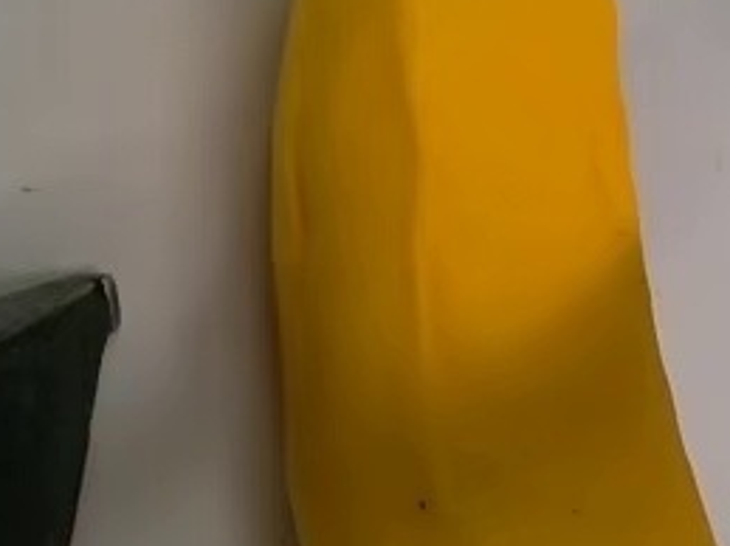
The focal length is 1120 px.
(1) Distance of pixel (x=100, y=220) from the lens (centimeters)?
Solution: 11.5 cm, roughly.
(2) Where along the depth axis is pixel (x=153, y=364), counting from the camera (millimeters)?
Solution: Somewhere near 115 mm.
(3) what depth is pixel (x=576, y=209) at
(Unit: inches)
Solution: Estimated at 4.4 in.
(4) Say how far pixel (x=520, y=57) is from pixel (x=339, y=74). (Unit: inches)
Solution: I get 0.8 in.
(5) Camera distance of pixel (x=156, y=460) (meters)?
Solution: Approximately 0.114 m.
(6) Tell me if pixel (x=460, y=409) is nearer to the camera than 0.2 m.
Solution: yep
